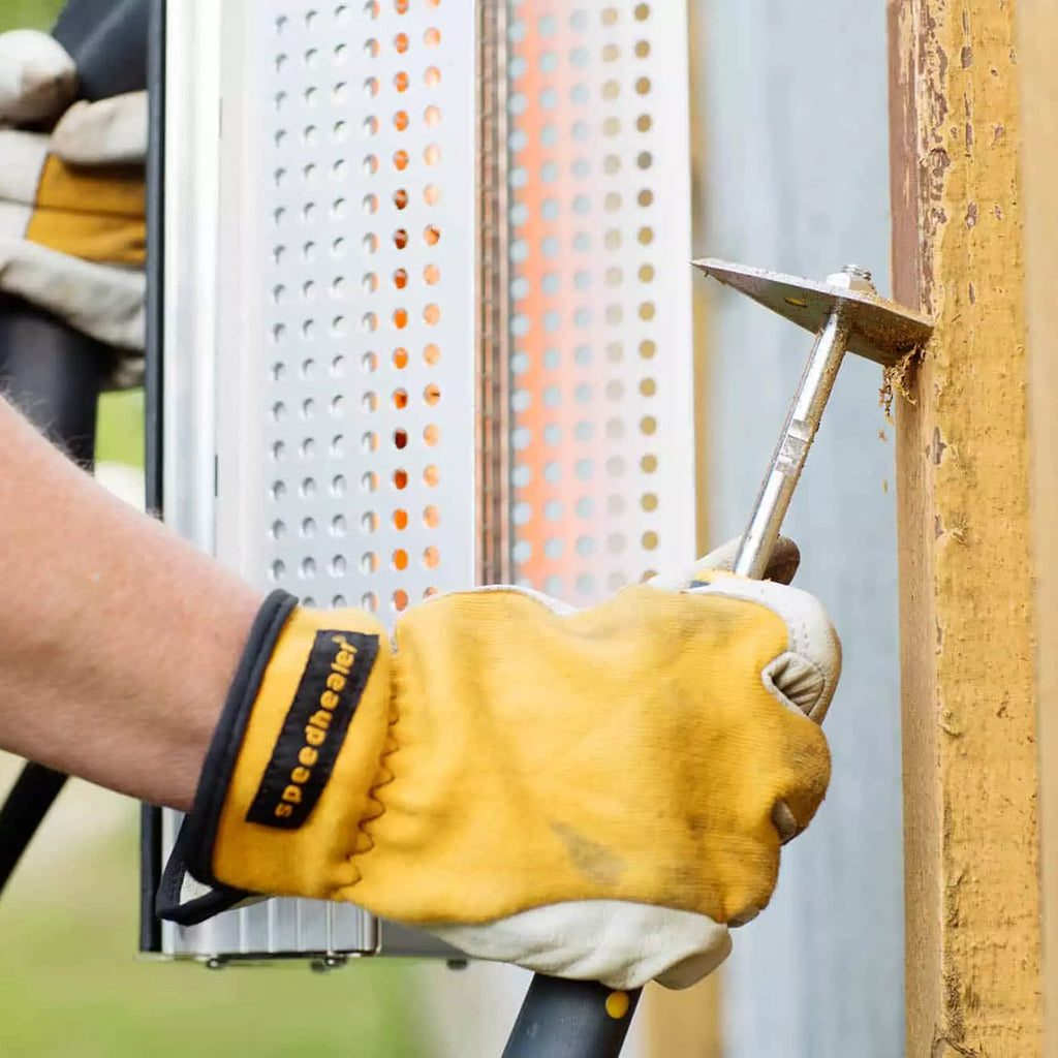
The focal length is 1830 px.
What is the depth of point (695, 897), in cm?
48.9
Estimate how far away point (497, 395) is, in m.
0.70
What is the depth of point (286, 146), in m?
0.71
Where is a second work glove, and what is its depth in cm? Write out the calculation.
Pixel: (526, 770)
Edge pixels: (198, 791), (828, 754)
Apparent span = sqrt((828 - 198)**2 + (791 - 754)**2) = 631 px
Physical span ~ 16.8 cm
Distance from the camera = focal length * physical span / apparent span = 1830 * 16.8 / 631 = 48.7 cm
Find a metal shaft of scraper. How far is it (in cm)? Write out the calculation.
Pixel: (794, 445)
Edge pixels: (745, 574), (842, 306)
Apparent span = sqrt((842 - 745)**2 + (574 - 306)**2) = 285 px
Physical span ~ 8.5 cm
Distance from the camera = focal length * physical span / apparent span = 1830 * 8.5 / 285 = 54.6 cm
